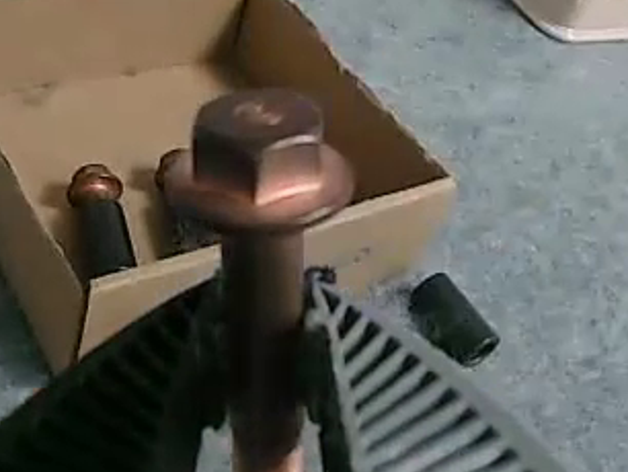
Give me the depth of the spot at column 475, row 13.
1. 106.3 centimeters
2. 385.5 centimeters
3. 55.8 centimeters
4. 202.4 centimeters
3.
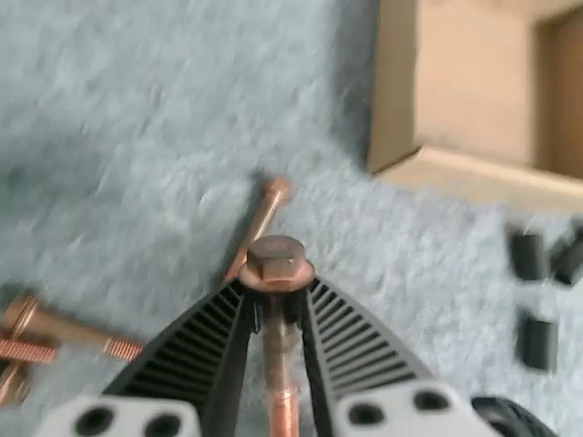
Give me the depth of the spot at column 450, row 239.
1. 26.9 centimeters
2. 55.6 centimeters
1.
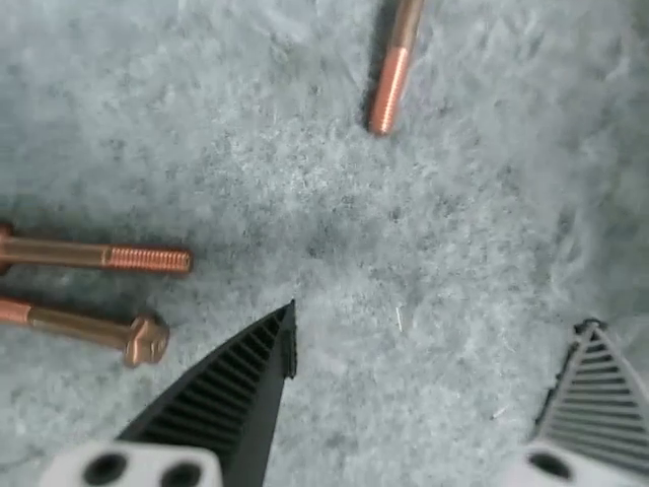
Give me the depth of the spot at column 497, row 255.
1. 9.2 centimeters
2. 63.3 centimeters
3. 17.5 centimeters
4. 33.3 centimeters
3.
